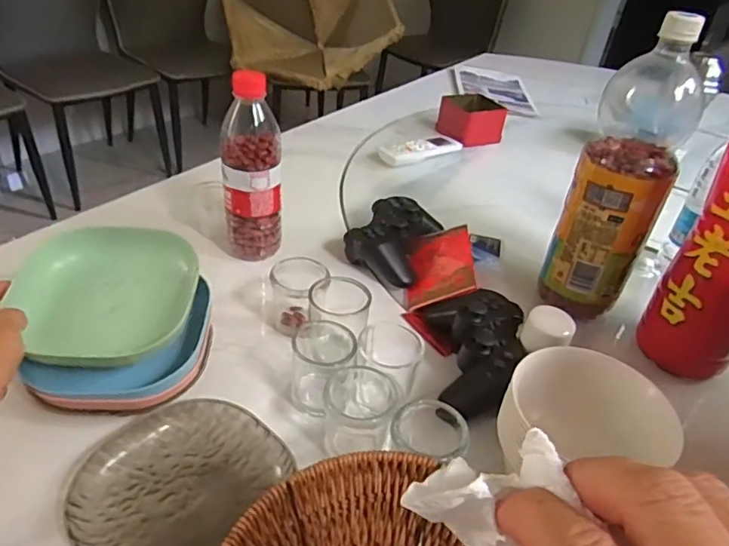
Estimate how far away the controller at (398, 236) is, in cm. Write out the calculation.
Endpoints: (415, 200), (370, 272)
Actual size ~ 10.0 cm
Size in pixels = sqrt((415 - 370)**2 + (272 - 200)**2) = 85 px
Focal length ~ 540 px
Distance = focal length * actual size / size in pixels = 540 * 10.0 / 85 = 63.5 cm
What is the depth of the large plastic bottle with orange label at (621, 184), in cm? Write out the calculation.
Endpoints: (689, 11), (572, 317)
Actual size ~ 32.1 cm
Size in pixels = sqrt((689 - 572)**2 + (317 - 11)**2) = 328 px
Distance = focal length * actual size / size in pixels = 540 * 32.1 / 328 = 52.8 cm
